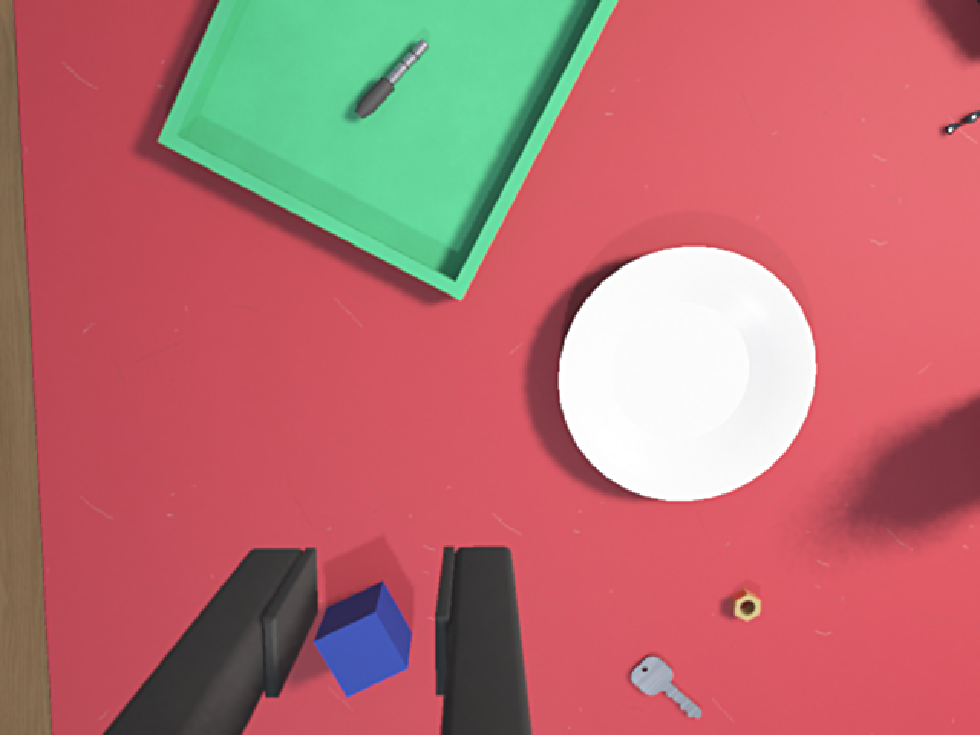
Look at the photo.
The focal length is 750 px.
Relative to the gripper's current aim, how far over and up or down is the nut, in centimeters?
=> Right 19.1 cm, then down 17.0 cm.
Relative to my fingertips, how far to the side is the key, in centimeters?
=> Right 13.4 cm.
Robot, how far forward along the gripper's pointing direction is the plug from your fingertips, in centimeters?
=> 31.7 cm.
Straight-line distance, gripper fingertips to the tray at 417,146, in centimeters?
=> 34.8 cm.
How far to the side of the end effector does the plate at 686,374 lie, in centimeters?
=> Right 14.2 cm.
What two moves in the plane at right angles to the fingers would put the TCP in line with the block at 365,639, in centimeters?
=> Left 5.1 cm, then down 16.7 cm.
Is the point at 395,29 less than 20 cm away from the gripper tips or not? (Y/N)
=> N.
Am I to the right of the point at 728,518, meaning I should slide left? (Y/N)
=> N.
